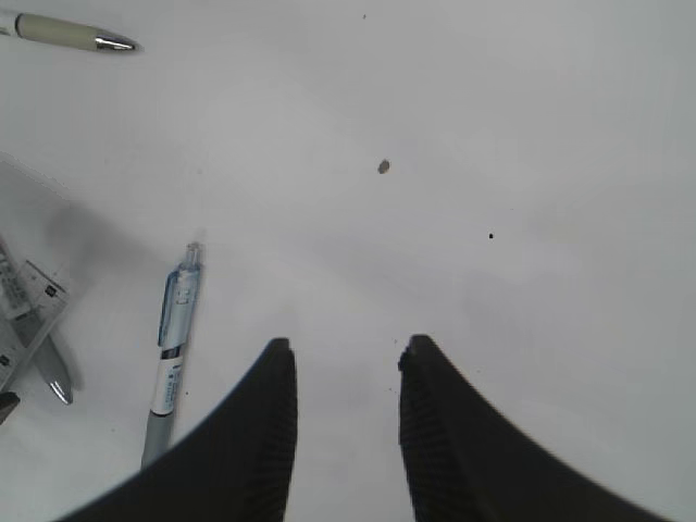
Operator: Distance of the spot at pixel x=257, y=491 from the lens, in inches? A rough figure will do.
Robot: 3 inches
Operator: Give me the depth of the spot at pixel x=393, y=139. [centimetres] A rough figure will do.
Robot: 26 centimetres
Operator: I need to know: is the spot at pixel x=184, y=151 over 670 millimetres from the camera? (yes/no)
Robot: no
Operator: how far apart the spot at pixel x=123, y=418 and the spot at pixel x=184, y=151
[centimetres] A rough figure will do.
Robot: 16 centimetres
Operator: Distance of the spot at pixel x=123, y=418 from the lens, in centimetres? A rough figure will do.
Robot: 30 centimetres
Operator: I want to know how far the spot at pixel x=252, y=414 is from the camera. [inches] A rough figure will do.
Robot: 3 inches
